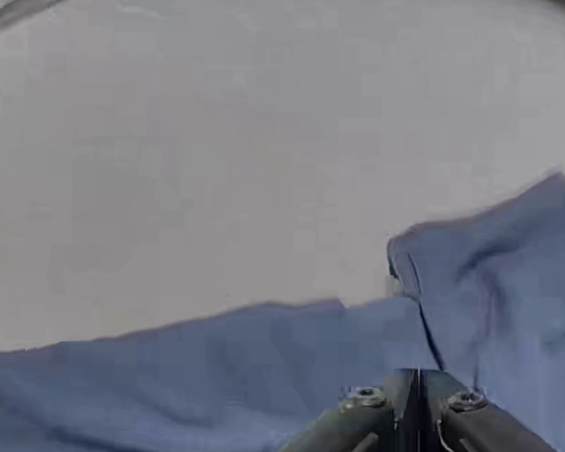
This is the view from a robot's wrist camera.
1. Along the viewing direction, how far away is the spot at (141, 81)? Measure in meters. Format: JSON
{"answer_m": 0.343}
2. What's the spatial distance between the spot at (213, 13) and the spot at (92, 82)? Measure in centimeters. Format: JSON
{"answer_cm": 21.7}
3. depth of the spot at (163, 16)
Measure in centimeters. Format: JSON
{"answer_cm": 49.4}
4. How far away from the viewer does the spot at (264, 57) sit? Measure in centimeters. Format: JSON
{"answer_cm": 37.1}
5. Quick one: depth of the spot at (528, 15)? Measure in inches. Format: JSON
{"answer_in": 23.3}
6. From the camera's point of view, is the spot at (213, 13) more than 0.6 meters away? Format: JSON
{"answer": false}
